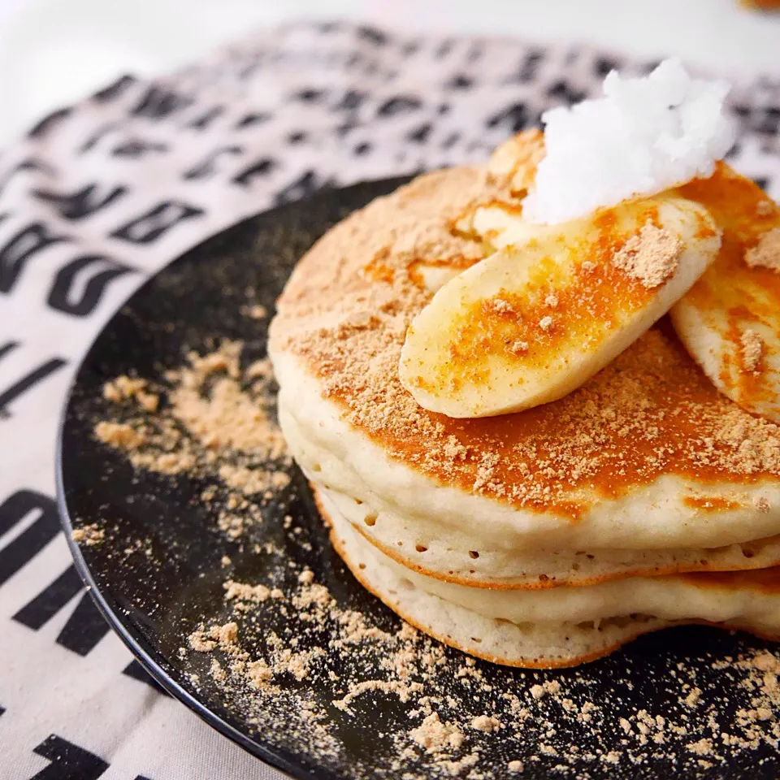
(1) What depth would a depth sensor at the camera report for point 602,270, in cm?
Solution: 23.9
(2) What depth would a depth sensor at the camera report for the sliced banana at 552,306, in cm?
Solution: 23.6
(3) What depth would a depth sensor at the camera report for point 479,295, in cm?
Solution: 23.9
